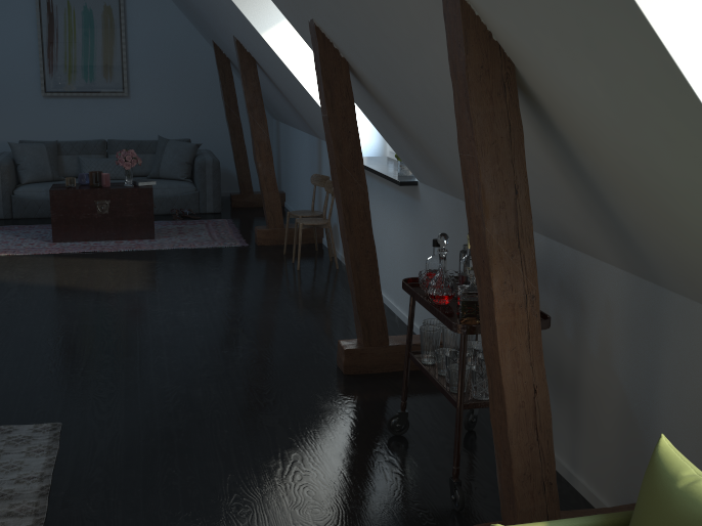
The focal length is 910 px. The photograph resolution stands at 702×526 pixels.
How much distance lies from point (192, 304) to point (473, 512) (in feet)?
11.0

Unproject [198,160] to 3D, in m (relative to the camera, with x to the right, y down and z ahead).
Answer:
(-1.67, -1.12, 9.93)

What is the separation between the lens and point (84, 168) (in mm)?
10012

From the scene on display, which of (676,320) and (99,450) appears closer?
(676,320)

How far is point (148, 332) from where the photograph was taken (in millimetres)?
5670

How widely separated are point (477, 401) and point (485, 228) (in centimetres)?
100

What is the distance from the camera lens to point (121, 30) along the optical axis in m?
10.6

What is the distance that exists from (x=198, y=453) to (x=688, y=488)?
242 centimetres

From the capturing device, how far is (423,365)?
3832 mm

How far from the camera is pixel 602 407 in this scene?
3407 millimetres

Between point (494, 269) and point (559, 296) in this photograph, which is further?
point (559, 296)

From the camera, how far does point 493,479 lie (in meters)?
3.71

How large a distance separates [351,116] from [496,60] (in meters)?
2.12

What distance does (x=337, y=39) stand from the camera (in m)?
4.38

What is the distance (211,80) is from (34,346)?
20.4 ft

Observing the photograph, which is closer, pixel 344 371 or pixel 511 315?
pixel 511 315

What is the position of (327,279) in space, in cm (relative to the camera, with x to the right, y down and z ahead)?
(-18, 13, 705)

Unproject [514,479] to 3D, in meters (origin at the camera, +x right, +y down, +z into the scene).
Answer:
(0.52, 0.69, 2.87)

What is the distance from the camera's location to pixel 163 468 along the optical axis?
379 cm

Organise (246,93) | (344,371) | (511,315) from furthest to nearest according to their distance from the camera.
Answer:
(246,93)
(344,371)
(511,315)

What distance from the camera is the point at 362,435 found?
13.6 ft

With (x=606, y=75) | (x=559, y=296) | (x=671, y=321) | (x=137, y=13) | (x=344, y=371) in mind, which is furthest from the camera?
(x=137, y=13)

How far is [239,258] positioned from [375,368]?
309cm
